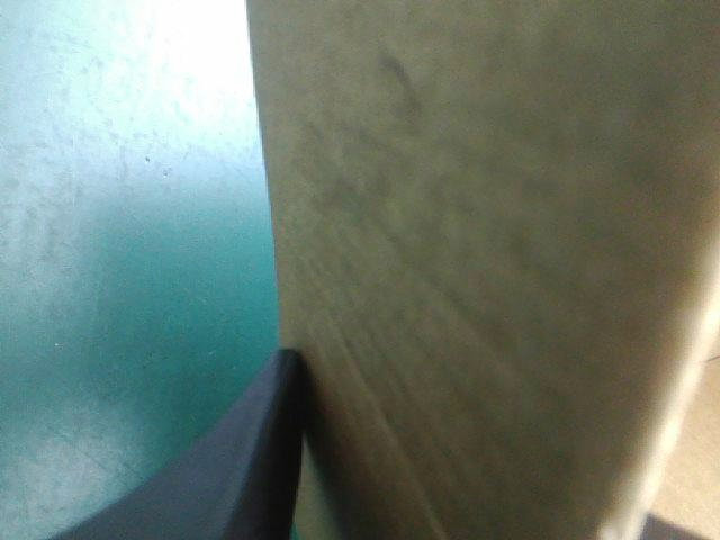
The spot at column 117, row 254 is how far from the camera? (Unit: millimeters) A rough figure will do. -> 249
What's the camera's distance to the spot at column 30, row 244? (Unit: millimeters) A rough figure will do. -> 233
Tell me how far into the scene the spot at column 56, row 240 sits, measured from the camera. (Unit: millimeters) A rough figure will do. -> 238
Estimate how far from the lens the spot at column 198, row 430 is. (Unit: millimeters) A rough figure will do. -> 259
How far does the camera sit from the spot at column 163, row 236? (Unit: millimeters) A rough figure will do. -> 260
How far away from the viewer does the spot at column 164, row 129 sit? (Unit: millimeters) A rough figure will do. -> 266
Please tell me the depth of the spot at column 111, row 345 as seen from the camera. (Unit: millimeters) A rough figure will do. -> 245
